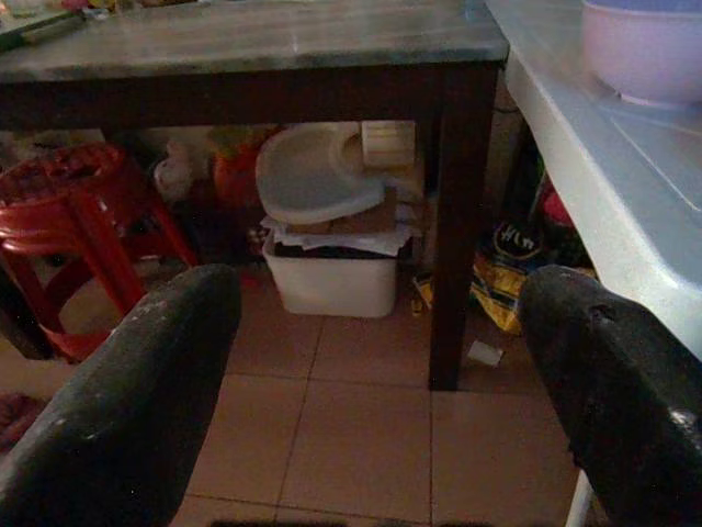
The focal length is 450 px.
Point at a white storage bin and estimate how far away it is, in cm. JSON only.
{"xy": [315, 286], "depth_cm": 105.0}
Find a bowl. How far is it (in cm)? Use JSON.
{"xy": [642, 44], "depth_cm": 27.7}
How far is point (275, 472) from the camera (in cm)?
84.8
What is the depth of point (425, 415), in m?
0.906
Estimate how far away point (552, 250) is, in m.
0.935
